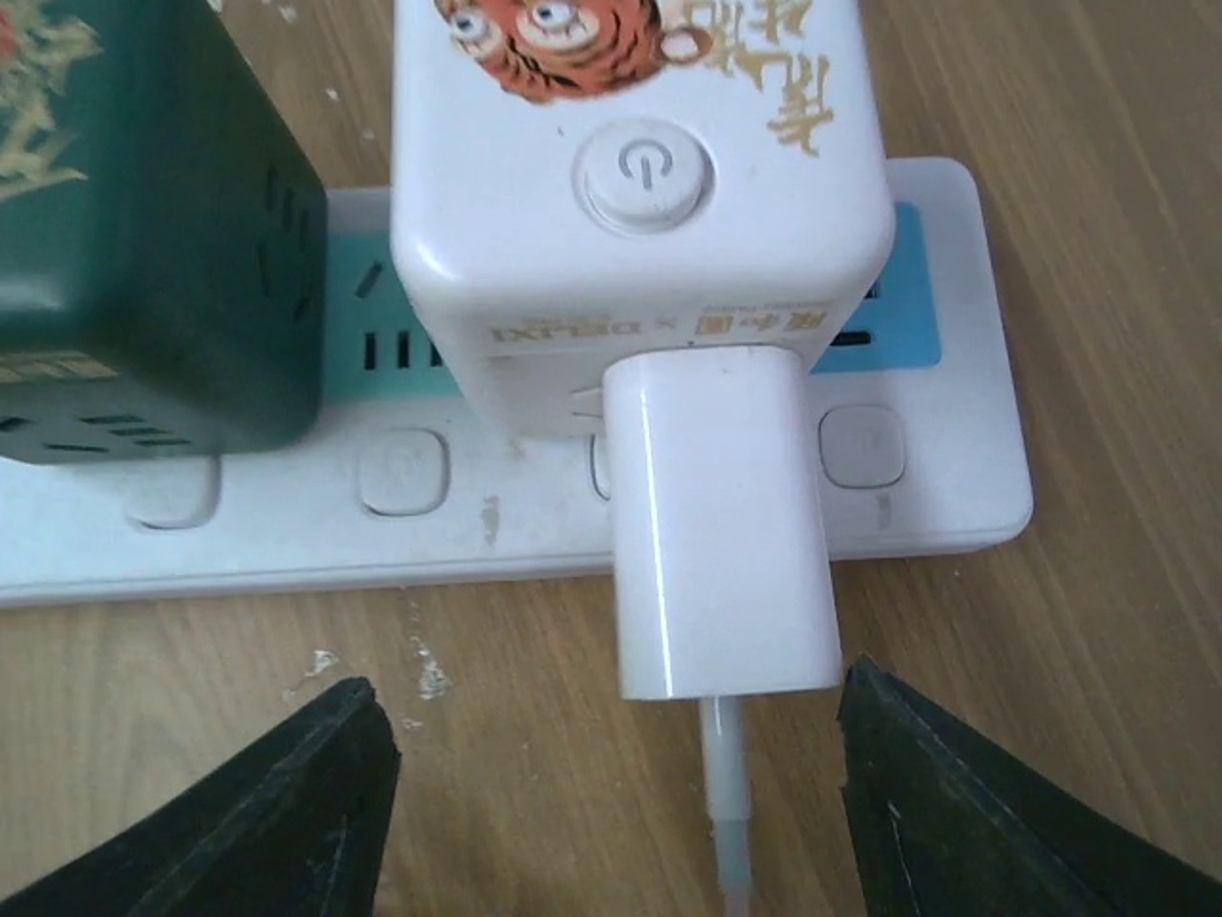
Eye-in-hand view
Does the round power button surpass 2.8 centimeters in width?
no
please estimate depth for the dark green block at pixel x=163, y=201
(Unit: centimetres)
8.7 centimeters
What is the distance between the camera and the white charger? (Unit: centimetres)
7.9 centimeters
